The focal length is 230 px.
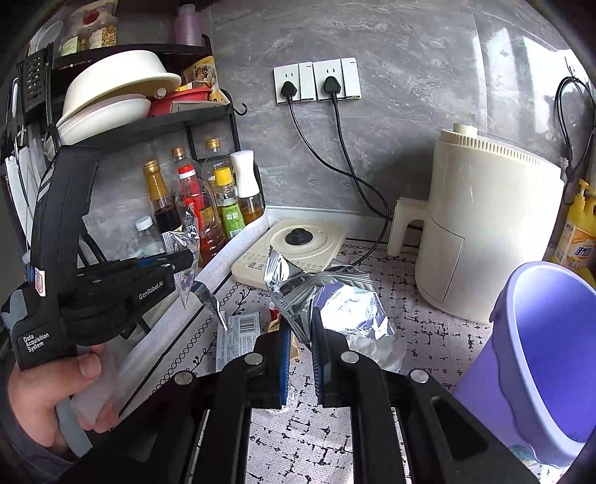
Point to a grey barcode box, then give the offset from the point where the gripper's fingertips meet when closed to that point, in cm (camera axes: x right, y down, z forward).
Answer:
(238, 333), offset (-8.2, 7.2, 16.6)

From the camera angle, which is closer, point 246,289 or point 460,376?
point 460,376

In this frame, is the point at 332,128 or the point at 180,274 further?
the point at 332,128

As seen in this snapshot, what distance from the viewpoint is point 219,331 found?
300 millimetres

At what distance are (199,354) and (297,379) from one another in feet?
0.492

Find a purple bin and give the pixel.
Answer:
(540, 354)

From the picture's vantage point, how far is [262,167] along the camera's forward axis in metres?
0.524

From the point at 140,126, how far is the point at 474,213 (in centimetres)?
47.0

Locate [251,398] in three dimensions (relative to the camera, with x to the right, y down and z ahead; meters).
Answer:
(-0.015, 0.048, 0.064)

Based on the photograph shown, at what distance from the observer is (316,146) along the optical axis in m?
0.447

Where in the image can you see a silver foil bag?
[335, 298]

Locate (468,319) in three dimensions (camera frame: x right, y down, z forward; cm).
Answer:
(25.9, 9.7, 26.6)

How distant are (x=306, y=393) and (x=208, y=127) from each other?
612 mm

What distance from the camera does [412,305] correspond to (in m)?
0.325

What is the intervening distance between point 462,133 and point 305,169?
1.126ft

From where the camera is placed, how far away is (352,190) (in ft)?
1.558

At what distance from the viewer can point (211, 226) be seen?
436mm

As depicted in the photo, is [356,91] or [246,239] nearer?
[356,91]

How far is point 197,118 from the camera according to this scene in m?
0.353

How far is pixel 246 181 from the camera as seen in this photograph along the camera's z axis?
48.1 cm
